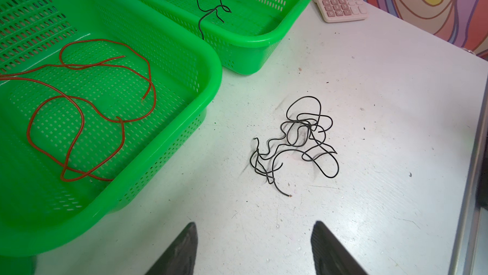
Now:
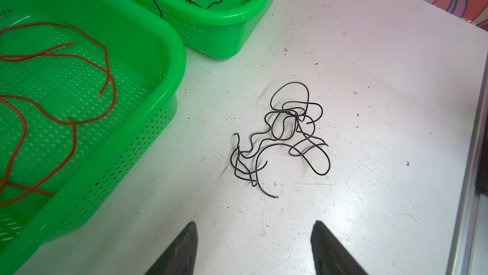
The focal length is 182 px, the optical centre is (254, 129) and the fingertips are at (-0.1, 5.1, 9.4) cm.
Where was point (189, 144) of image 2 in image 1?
[215, 145]
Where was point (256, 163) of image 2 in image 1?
[272, 164]
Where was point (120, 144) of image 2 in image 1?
[165, 143]
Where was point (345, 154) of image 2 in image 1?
[352, 162]
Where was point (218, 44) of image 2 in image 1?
[244, 62]
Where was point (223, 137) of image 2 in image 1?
[244, 141]
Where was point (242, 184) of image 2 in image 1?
[259, 182]
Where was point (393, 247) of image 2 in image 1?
[397, 249]
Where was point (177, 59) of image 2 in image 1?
[215, 74]
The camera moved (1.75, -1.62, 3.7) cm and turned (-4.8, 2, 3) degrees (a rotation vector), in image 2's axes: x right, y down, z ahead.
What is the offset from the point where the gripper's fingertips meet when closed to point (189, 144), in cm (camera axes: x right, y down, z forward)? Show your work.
Match in image 1: (215, 145)
Lens distortion: small
Without the rotation = (215, 145) rotated by (4.8, -2, -3) degrees = (209, 132)
Disparity in x = 209 − 189 = 20 px
Pixels from centre = 209 − 254 = -45 px
Depth = (focal length × move right − pixels from centre × move ahead) / disparity = (182 × 1.75 − (-45) × 3.7) / 20 = (318.5 − (-166.5)) / 20 = 485 / 20 = 24.2 cm
Right of the camera = (x − centre x) × depth / focal length = (189 − 254) × 24.2 / 182 = -8.6 cm
Down from the camera = (y − centre y) × depth / focal length = (144 − 129) × 24.2 / 182 = 2.0 cm
From the fingertips = (right, down, depth) − fingertips = (-8.6, 2.0, 24.2) − (-0.1, 5.1, 9.4) = (-8.5, -3.1, 14.8) cm
Would the fingertips close on that exact spot? no
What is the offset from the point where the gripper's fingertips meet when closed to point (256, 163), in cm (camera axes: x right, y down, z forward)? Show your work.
Match in image 1: (272, 164)
Lens distortion: small
Without the rotation = (272, 164) rotated by (4.8, -2, -3) degrees = (267, 148)
Disparity in y = 148 − 163 = -15 px
Pixels from centre = 148 − 129 = 19 px
Depth = (focal length × move down − pixels from centre × move ahead) / disparity = (182 × (-1.62) − 19 × 3.7) / (-15) = (-294.84 − 70.3) / (-15) = -365.14 / (-15) = 24.3 cm
Right of the camera ≈ 0.2 cm
Down from the camera ≈ 4.2 cm
From the fingertips = (right, down, depth) − fingertips = (0.2, 4.2, 24.3) − (-0.1, 5.1, 9.4) = (0.3, -0.9, 14.9) cm
Would the fingertips close on that exact spot? no
